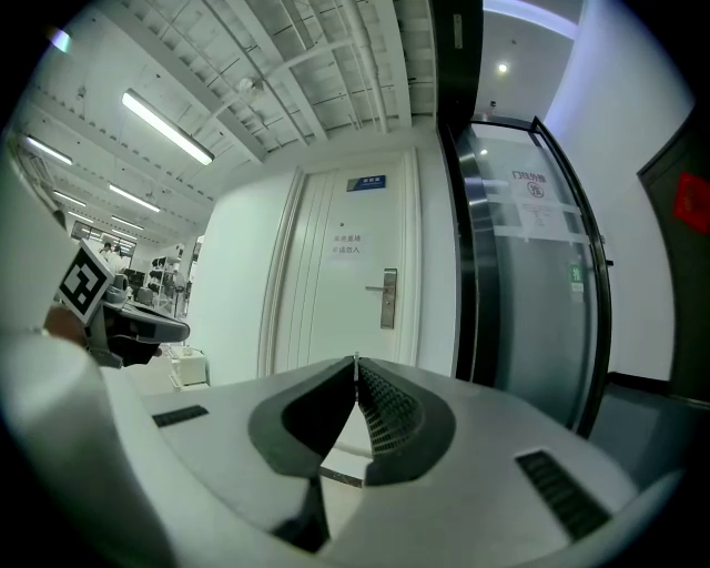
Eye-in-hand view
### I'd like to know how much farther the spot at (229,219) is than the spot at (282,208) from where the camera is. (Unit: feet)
0.8 ft

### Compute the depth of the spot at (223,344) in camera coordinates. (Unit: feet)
3.9 ft

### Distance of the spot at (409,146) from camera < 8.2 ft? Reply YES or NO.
YES

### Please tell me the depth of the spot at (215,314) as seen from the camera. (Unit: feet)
4.2 ft

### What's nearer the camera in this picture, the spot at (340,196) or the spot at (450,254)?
the spot at (450,254)

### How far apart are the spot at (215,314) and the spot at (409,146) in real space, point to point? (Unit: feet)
7.5 ft

